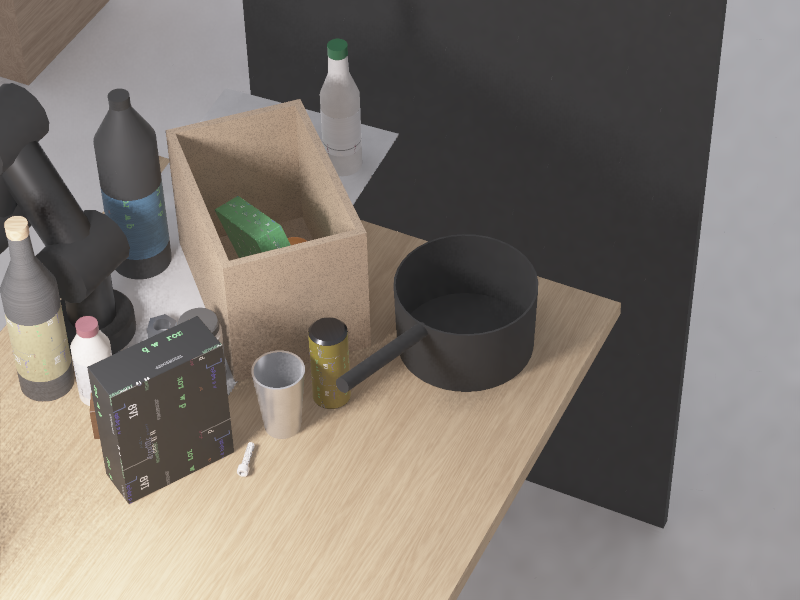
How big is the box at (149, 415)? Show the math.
Actual size ≈ 18.0 cm
Edges: (100, 439), (225, 380)
Apparent size = √((225 − 100)² + (439 − 380)²) = 138 px
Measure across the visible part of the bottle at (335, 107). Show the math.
Actual size ≈ 5.8 cm
Edges: (320, 108), (359, 106)
Apparent size = √((359 − 320)² + (108 − 106)²) = 39 px
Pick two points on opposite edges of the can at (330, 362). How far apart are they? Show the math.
Actual size ≈ 5.1 cm
Edges: (310, 364), (348, 361)
Apparent size = √((348 − 310)² + (364 − 361)²) = 38 px
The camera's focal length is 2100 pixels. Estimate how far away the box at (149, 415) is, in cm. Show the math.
Depth = focal length × actual size ÷ apparent size = 2100 × 18.0 ÷ 138 = 273.9 cm
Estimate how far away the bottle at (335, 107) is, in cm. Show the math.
Depth = focal length × actual size ÷ apparent size = 2100 × 5.8 ÷ 39 = 312.3 cm
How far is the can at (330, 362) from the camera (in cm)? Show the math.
Depth = focal length × actual size ÷ apparent size = 2100 × 5.1 ÷ 38 = 281.8 cm
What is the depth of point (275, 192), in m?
3.102
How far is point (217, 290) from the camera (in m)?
2.863
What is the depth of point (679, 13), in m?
3.043
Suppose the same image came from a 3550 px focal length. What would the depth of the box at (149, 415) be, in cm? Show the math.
Depth = focal length × actual size ÷ apparent size = 3550 × 18.0 ÷ 138 = 463.0 cm
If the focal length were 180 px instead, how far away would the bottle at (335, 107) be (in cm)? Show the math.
Depth = focal length × actual size ÷ apparent size = 180 × 5.8 ÷ 39 = 26.8 cm
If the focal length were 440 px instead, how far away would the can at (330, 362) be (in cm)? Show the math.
Depth = focal length × actual size ÷ apparent size = 440 × 5.1 ÷ 38 = 59.1 cm
